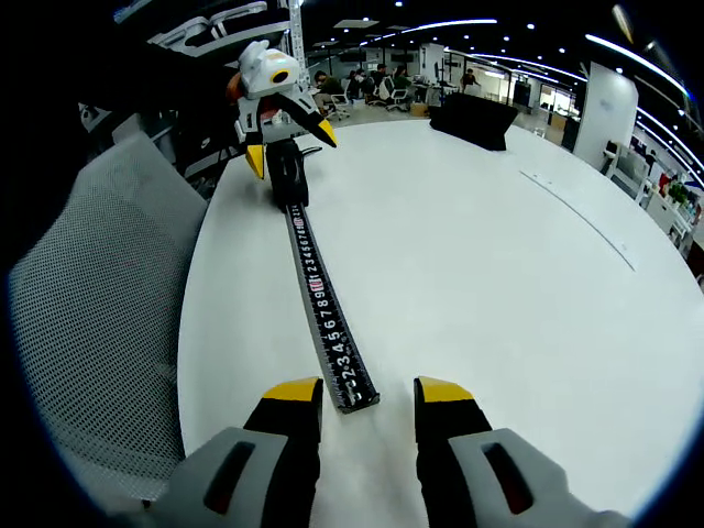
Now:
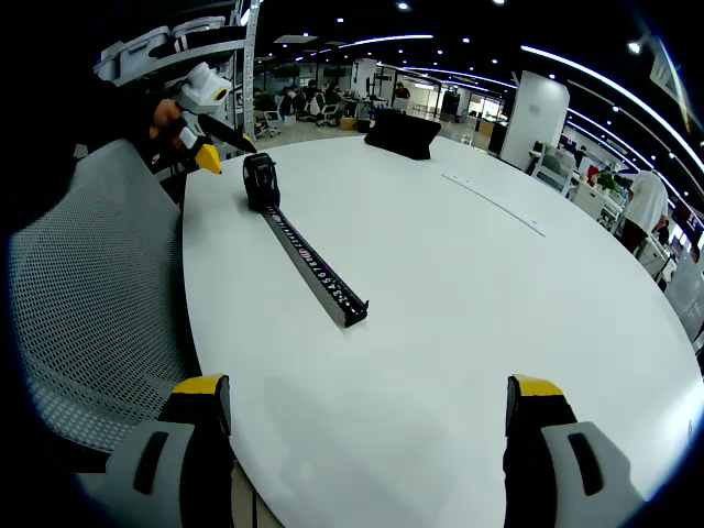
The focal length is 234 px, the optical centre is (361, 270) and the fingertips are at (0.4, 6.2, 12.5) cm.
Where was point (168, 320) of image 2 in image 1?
[172, 340]
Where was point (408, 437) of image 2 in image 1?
out of view
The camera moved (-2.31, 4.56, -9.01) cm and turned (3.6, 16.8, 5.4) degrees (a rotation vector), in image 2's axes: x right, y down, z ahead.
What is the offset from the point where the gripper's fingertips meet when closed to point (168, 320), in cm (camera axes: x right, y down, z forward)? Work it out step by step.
Same point in image 1: (172, 340)
Lens distortion: too large to triangulate
Estimated depth: about 19.0 cm
Right of the camera: about -21.4 cm
Down from the camera: about 5.6 cm
From the fingertips = (right, down, depth) - fingertips = (-21.4, 5.6, 19.0) - (0.4, 6.2, 12.5) = (-21.8, -0.6, 6.5) cm
Between the fingers? no
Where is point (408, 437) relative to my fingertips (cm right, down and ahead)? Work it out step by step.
Same point in image 1: out of view, so can't triangulate
Estimated depth: about 14.0 cm
Right of the camera: about 3.6 cm
Down from the camera: about 12.5 cm
From the fingertips = (right, down, depth) - fingertips = (3.6, 12.5, 14.0) - (0.4, 6.2, 12.5) = (3.2, 6.3, 1.5) cm
Between the fingers? no
